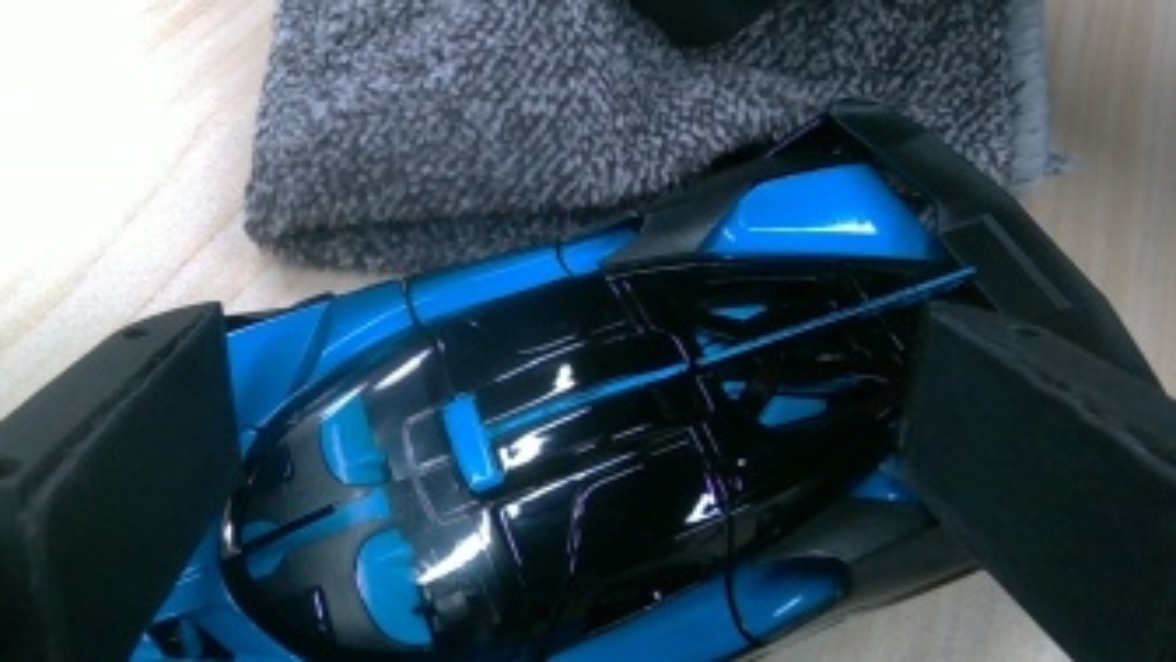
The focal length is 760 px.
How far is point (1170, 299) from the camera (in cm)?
14.5
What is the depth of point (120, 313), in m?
0.13
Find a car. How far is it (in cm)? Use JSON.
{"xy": [572, 495], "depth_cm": 8.7}
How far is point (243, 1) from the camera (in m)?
0.18
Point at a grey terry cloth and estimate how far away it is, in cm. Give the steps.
Pixel: (484, 106)
Edges: (271, 70), (1041, 70)
Size in pixels = 1041 − 271 = 770 px
Actual size ≈ 13.7 cm
Distance from the camera = focal length × actual size / size in pixels = 760 × 13.7 / 770 = 13.5 cm
